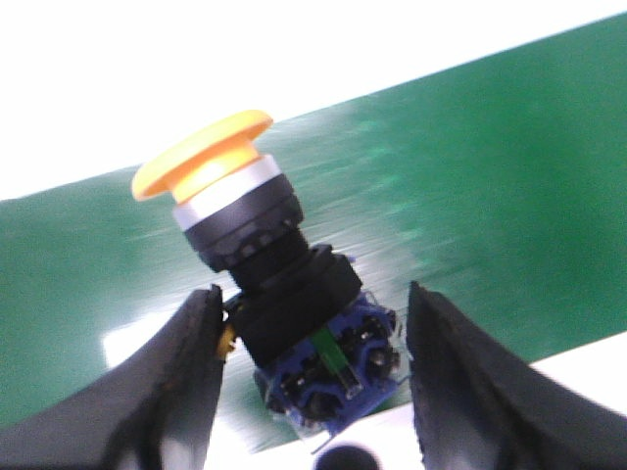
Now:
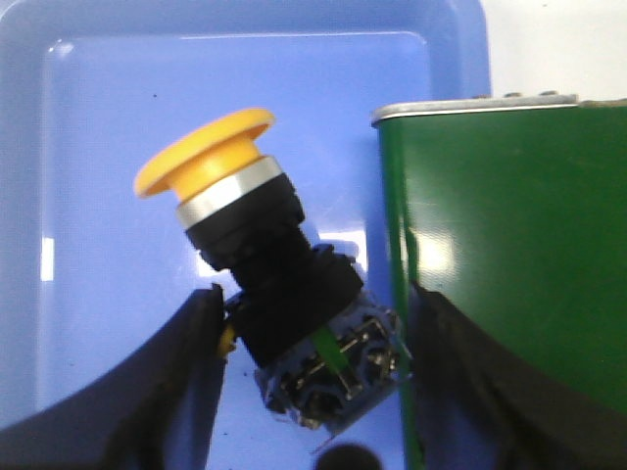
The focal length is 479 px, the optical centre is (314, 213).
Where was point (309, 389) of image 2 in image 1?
moved
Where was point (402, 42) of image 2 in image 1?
out of view
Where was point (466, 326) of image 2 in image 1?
on the gripper
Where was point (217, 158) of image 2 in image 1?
moved
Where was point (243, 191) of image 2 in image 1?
moved
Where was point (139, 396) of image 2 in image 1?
on the gripper
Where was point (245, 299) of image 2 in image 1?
on the gripper
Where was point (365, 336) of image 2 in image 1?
moved
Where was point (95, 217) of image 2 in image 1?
out of view
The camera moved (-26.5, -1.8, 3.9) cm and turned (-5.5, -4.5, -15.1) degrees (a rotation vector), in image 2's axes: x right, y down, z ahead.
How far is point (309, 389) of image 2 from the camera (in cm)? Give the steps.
Same point in image 1: it moved, so can't triangulate
Estimated depth ≈ 11.1 cm
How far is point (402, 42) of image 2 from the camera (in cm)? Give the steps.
Same point in image 1: out of view, so can't triangulate
Estimated depth ≈ 27.6 cm
